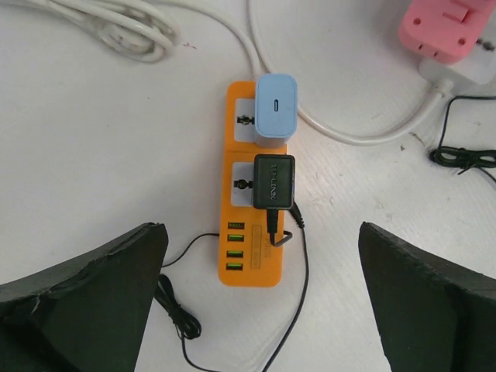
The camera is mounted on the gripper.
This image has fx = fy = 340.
- Compare the black adapter at pixel 273,180 and the orange power strip at pixel 254,256: which one is closer to the gripper's fingertips?
- the black adapter
- How far should the black adapter at pixel 273,180 move left/right, up/down and forward/back, in the camera's frame, to reach where the light blue charger at pixel 275,108 is? Use cm.
- right: 0.1 cm, up: 4.7 cm and forward: 0.8 cm
